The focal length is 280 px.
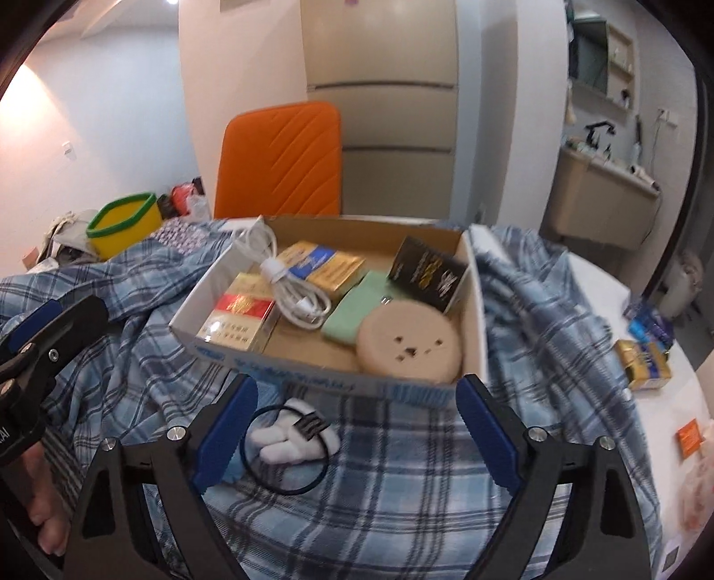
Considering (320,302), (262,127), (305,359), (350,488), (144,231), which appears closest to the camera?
(350,488)

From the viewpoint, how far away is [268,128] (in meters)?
0.510

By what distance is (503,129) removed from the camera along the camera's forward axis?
0.858 m

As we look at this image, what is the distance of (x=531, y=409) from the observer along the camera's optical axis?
0.157 metres

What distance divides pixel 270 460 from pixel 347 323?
0.125 meters

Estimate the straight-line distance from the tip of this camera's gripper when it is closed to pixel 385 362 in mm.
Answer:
52

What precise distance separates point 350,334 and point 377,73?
884 millimetres

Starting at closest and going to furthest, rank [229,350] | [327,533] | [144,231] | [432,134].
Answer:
[327,533] < [229,350] < [144,231] < [432,134]

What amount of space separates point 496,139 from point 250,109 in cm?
126.6

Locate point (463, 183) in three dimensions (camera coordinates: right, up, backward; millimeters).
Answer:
(609, 669, -1378)

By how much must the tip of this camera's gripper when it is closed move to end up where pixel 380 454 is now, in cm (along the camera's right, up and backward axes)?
(1.4, -6.1, -2.5)

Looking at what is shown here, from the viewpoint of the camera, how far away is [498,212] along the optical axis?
1.028 meters

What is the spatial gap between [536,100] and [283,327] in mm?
1159

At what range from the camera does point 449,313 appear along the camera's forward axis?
0.236 meters

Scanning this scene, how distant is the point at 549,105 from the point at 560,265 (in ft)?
3.133

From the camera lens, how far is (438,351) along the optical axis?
7.49 inches

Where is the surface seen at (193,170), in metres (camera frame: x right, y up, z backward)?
(-1.943, 1.554, -2.577)

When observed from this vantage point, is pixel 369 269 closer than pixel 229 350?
No

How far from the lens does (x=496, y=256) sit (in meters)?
0.315

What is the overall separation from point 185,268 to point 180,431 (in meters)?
0.304

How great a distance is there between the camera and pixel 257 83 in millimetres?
1044

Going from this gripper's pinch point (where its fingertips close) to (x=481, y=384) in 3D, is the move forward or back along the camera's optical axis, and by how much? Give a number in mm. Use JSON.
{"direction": "back", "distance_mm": 36}

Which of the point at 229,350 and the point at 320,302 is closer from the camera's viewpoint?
the point at 229,350

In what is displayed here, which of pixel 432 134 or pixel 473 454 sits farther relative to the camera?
pixel 432 134

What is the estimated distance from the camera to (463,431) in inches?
5.90

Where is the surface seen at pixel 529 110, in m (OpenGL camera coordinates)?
(0.655, 0.720, -0.692)

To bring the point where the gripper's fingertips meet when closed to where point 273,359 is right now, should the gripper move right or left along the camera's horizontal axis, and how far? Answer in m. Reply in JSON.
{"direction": "left", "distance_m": 0.055}
